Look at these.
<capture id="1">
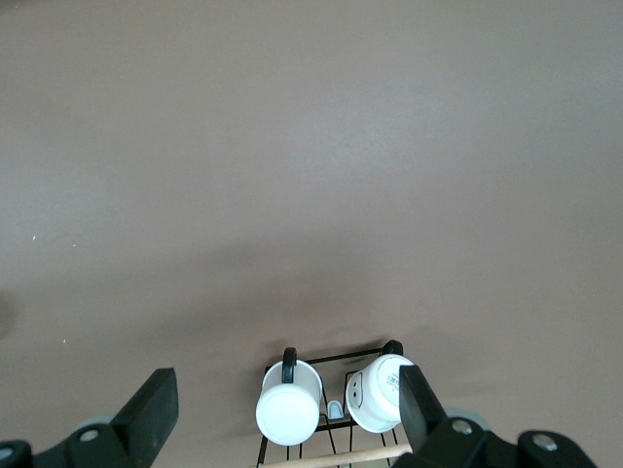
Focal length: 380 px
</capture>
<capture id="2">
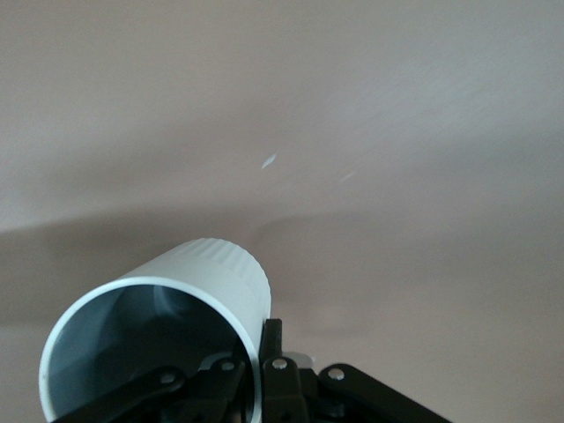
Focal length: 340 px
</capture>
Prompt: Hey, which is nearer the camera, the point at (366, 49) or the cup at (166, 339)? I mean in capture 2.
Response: cup at (166, 339)

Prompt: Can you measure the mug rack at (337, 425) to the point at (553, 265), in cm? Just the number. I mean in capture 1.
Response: 44.9

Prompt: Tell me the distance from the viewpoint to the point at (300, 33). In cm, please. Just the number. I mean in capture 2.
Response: 26.8

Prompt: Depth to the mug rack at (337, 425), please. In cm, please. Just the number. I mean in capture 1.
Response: 61.0

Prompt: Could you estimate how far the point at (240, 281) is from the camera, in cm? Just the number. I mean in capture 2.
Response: 16.5

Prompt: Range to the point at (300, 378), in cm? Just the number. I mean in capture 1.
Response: 53.8

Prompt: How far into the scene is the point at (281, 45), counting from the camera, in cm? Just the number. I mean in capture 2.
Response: 27.0

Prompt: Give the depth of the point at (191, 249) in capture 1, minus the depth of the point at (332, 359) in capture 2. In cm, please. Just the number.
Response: 32.0

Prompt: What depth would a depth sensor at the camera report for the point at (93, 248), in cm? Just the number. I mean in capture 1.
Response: 62.9

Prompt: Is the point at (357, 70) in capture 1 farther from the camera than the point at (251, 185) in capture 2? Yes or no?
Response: Yes

